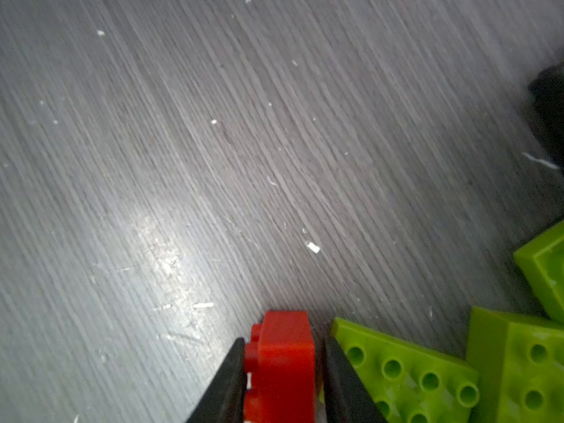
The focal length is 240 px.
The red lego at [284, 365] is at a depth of 8 cm.
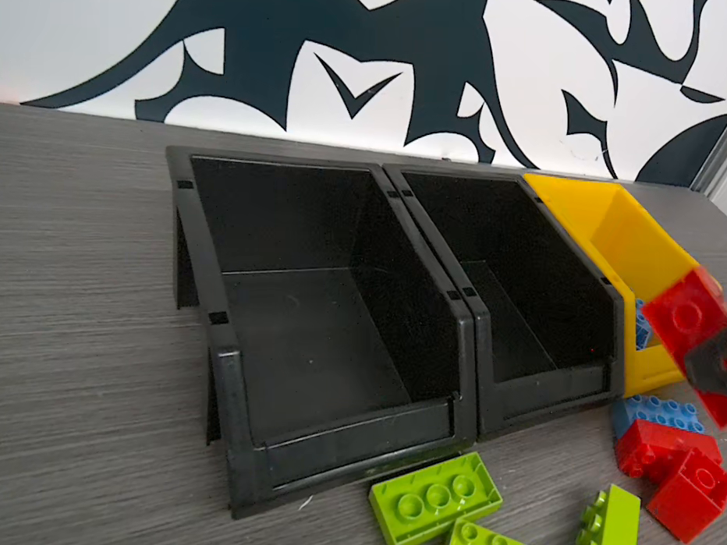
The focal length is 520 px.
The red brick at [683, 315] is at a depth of 21 cm.
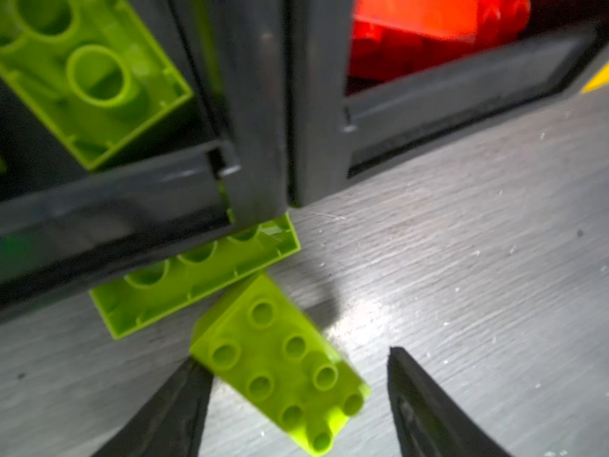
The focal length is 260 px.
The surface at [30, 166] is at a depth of 7 cm.
